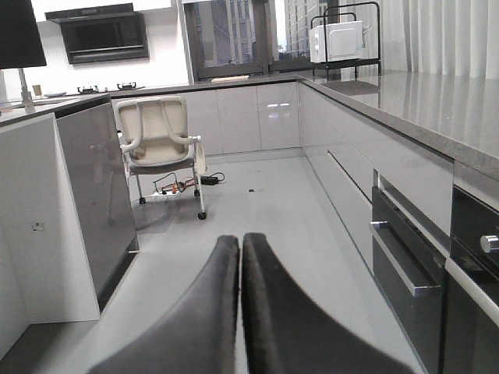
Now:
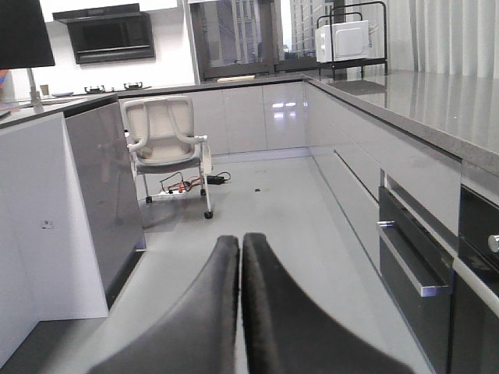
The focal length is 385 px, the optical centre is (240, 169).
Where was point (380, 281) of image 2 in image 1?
[373, 281]
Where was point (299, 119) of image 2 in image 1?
[293, 119]
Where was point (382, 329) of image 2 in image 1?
[375, 330]
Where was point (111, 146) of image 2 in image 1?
[104, 147]
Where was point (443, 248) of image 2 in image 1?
[435, 249]
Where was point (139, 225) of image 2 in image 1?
[132, 226]
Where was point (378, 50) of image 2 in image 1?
[372, 50]
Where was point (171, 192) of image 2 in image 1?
[165, 192]
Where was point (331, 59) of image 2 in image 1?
[325, 59]
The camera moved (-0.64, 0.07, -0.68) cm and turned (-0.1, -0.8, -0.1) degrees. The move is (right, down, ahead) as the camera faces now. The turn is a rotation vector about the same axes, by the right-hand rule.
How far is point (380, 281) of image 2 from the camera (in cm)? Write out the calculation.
Same point in image 1: (373, 281)
Lens distortion: small
Corrected for the turn = (373, 281) rotated by (0.1, 0.8, 0.1) degrees = (379, 281)
Shift in x = 379 - 380 = -1 px, too small to triangulate
Estimated depth ≈ 170.7 cm
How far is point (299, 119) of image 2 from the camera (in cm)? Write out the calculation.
Same point in image 1: (293, 119)
Lens distortion: small
Corrected for the turn = (293, 119) rotated by (0.1, 0.8, 0.1) degrees = (299, 118)
Shift in y = 118 - 119 = -1 px, too small to triangulate
Estimated depth ≈ 376.7 cm
